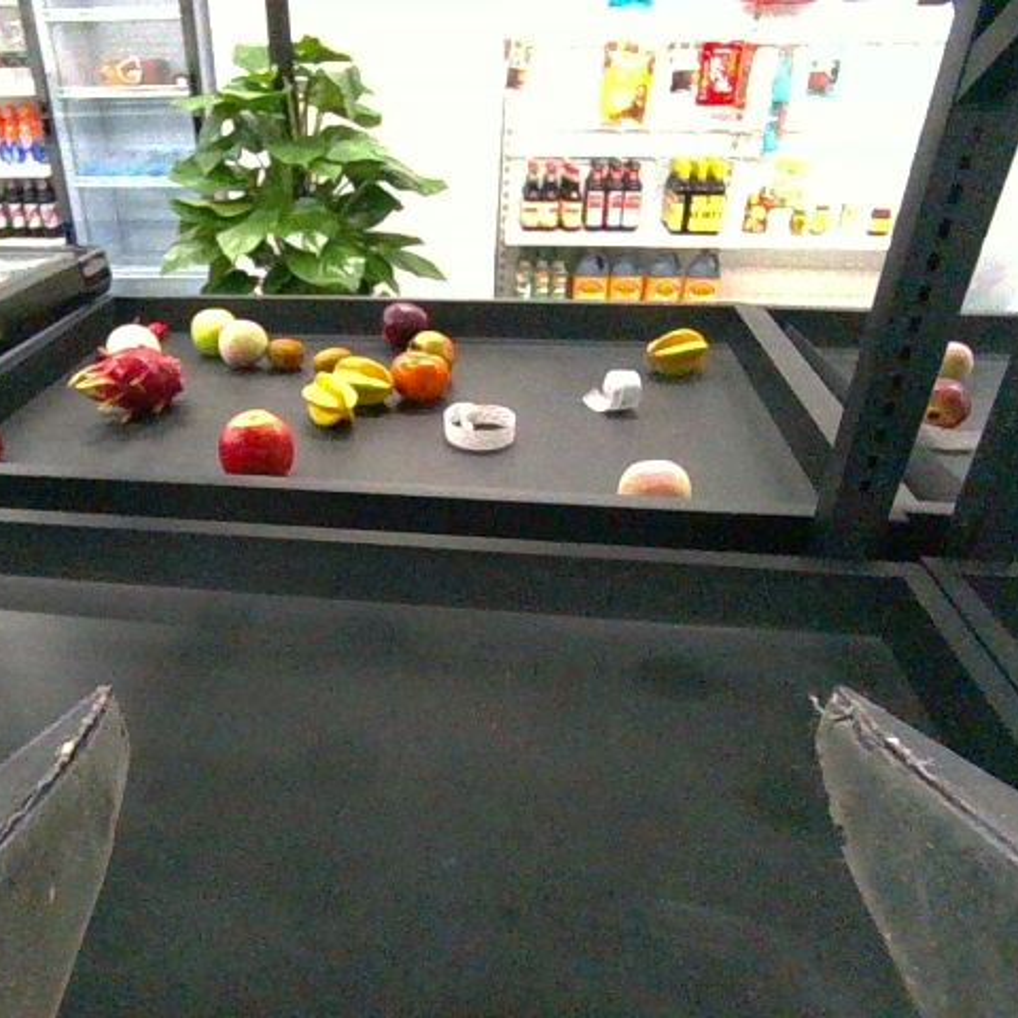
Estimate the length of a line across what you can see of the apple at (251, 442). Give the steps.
Physical size: about 9.2 cm
Edge pixels: (219, 442), (293, 442)
Size in the image = 293 - 219 = 74 px
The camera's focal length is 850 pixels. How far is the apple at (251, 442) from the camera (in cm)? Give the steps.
Depth = focal length * physical size / size in the image = 850 * 9.2 / 74 = 105.7 cm
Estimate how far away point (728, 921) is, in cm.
54.2
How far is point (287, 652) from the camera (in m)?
0.776
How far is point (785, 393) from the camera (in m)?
1.159
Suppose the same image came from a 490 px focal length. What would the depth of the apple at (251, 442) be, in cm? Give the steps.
Depth = focal length * physical size / size in the image = 490 * 9.2 / 74 = 60.9 cm
